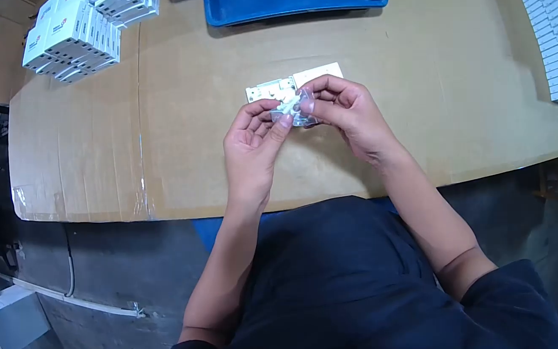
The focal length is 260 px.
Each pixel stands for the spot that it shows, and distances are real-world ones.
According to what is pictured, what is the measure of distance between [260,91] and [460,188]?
35.73 inches

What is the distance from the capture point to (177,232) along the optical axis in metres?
1.290

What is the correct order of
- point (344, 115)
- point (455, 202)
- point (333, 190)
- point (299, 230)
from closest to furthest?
point (344, 115) → point (299, 230) → point (333, 190) → point (455, 202)

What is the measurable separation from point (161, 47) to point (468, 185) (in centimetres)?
119.6

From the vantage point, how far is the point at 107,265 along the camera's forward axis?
4.145ft

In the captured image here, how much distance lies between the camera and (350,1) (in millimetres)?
423

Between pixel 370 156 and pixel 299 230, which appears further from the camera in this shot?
pixel 299 230

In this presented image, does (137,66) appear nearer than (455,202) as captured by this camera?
Yes

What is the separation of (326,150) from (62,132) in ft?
2.055

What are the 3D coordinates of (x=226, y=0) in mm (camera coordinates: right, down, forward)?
(-105, -349, 434)

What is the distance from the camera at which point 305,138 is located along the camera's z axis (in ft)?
1.500

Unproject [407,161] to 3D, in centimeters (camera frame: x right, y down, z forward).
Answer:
(17.1, -1.5, 31.8)

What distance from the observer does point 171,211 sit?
48.2cm

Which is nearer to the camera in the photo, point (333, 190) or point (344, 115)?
point (344, 115)

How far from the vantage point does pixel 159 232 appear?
127.9cm

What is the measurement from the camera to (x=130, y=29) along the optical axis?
0.459 metres

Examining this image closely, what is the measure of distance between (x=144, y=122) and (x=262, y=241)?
0.330 m

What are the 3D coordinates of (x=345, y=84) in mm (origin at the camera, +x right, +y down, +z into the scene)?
(88, -117, 319)

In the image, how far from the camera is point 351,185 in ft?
1.486

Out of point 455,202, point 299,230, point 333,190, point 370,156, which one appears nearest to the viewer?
point 370,156

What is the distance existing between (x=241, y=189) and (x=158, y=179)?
242 millimetres

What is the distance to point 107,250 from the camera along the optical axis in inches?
50.17

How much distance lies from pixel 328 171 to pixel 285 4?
32.7 centimetres
